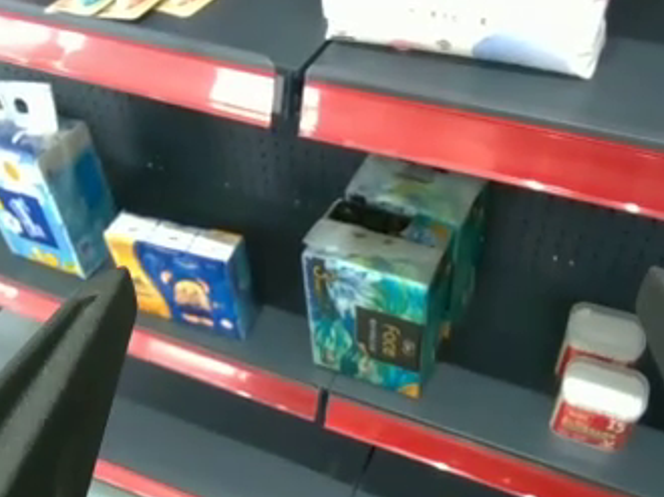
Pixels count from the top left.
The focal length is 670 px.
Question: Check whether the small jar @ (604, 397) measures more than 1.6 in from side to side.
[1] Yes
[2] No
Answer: [1] Yes

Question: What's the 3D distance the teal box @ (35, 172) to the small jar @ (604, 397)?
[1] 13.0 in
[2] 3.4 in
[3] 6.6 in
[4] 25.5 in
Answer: [4] 25.5 in

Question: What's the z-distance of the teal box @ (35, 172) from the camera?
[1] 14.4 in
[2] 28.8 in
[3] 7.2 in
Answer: [2] 28.8 in

